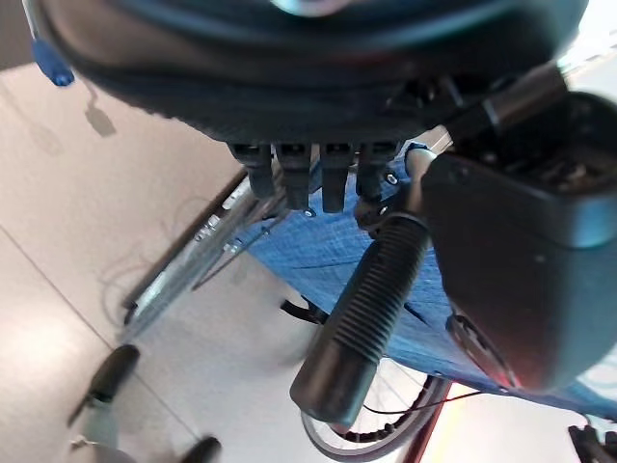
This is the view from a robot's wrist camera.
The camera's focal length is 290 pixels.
1. From the viewpoint of this shot, is pixel [241, 354] under 480 mm away?
A: Yes
B: No
B
2. From the viewpoint of this shot, is pixel [254, 308] under 430 mm away?
A: Yes
B: No
B
3. From the viewpoint of this shot, is pixel [84, 267] under 1000 mm away?
A: No
B: Yes
B
4. From the viewpoint of this shot, is pixel [299, 350] under 400 mm away?
A: No
B: Yes
A
5. From the viewpoint of this shot, is pixel [197, 332] under 1000 mm away?
A: Yes
B: No
A
6. From the viewpoint of this shot, is pixel [47, 340] under 1000 mm away?
A: No
B: Yes
B
